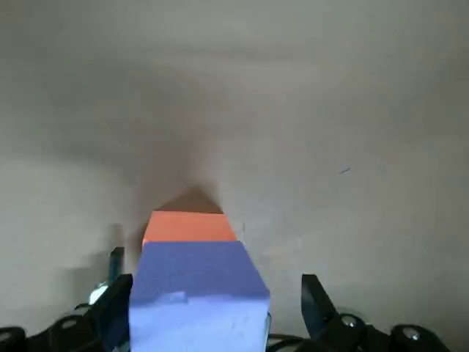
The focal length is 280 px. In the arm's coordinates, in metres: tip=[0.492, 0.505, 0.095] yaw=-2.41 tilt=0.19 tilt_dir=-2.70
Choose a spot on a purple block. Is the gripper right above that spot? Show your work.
Purple block: pixel (198, 278)
Where the gripper would land: (219, 276)
Gap right in the picture ≈ -0.012 m
Gap up in the picture ≈ 0.019 m
Picture right, in the arm's axes = (cos(yaw), sin(yaw)) = (cos(-2.41), sin(-2.41)) = (-0.744, -0.668)
Picture up, in the arm's axes = (-sin(yaw), cos(yaw)) = (0.668, -0.744)
Move = gap right × picture right + gap up × picture up = -0.012 × (-0.744, -0.668) + 0.019 × (0.668, -0.744) = (0.022, -0.006) m
New position = tip + move = (0.492, 0.505) + (0.022, -0.006) = (0.514, 0.499) m
Distance to move = √(0.022² + (-0.006)²) = 0.023 m
Lined up (within 0.02 m)? 0.023 ≥ 0.02, so no
